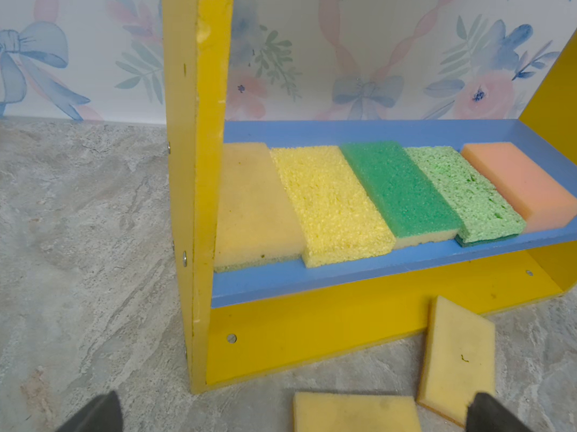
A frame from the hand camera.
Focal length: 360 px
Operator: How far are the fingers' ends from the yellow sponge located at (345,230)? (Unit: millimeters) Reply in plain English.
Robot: Straight-line range from the fingertips to the yellow sponge located at (345,230): 193 millimeters.
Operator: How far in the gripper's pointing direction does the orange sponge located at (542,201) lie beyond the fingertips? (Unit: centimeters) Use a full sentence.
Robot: The axial distance from the jaws to the orange sponge located at (542,201) is 24.0 centimeters.
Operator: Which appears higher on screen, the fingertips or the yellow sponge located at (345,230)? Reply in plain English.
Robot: The yellow sponge located at (345,230) is higher in the shot.
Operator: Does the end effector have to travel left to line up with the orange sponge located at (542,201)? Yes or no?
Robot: No.
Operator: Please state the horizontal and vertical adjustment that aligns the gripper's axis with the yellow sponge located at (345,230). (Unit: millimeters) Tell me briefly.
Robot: Move 44 millimeters to the right and 53 millimeters down.
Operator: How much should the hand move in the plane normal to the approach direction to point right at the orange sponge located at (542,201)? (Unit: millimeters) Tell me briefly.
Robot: Go 238 millimeters to the right and 59 millimeters down.
